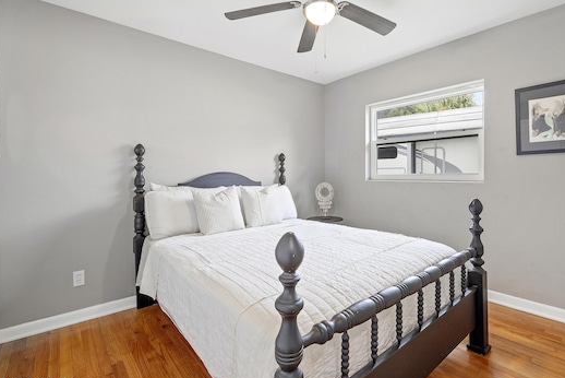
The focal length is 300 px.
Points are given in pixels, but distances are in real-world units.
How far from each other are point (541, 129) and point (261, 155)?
111 inches

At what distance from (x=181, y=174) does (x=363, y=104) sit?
238 cm

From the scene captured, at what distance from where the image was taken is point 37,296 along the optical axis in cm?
250

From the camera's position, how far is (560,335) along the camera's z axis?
208 cm

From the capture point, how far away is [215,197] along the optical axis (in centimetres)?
281

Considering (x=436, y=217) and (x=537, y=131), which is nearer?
(x=537, y=131)

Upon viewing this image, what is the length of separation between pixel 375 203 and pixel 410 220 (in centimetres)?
50

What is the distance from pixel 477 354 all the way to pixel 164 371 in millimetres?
1989

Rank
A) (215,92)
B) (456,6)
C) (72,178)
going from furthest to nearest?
(215,92), (72,178), (456,6)

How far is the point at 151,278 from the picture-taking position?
2.47 metres

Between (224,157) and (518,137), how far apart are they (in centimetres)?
290

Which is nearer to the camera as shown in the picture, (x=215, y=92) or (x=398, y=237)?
(x=398, y=237)

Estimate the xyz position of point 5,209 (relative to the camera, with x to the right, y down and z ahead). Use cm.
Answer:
(-198, 14, 236)

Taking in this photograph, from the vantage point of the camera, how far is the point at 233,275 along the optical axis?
5.42 ft

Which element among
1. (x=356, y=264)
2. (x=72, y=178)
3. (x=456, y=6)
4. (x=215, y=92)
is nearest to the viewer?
(x=356, y=264)

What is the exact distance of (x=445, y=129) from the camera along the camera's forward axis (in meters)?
3.05

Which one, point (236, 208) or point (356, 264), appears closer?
point (356, 264)

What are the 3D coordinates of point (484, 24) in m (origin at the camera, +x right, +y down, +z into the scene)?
(1.82, -1.47, 2.45)

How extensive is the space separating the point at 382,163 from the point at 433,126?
2.56ft

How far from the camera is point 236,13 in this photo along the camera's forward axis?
196cm

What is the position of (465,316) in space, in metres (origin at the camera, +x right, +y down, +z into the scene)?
(1.14, 0.79, 1.81)

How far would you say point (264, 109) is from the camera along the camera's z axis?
3.75 meters

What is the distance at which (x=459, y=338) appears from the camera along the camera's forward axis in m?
1.77
